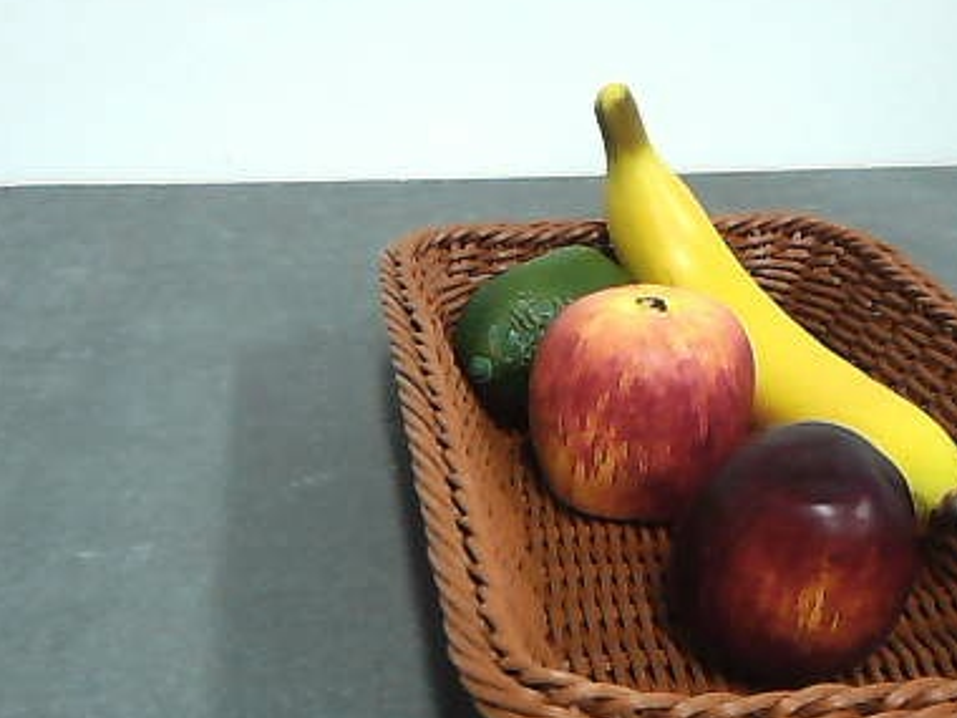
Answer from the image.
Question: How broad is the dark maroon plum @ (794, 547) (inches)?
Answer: 2 in.

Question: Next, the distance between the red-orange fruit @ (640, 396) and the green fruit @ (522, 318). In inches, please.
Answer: 3 in.

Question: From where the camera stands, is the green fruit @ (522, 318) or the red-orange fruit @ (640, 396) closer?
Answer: The red-orange fruit.

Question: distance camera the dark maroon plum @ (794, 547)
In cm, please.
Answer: 27 cm.

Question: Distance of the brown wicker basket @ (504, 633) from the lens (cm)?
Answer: 23 cm.

